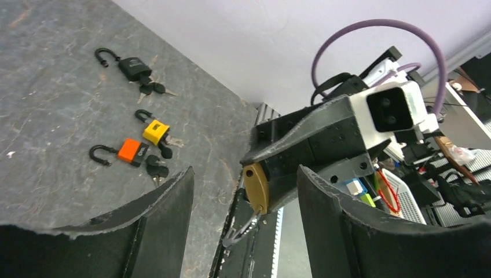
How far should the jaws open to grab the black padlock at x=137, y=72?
It measures about 6.3 centimetres.

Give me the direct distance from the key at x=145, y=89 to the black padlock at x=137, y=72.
~4.1 centimetres

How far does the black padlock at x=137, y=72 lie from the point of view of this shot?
55.7 centimetres.

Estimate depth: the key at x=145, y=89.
Roughly 56.9 centimetres from the viewpoint.

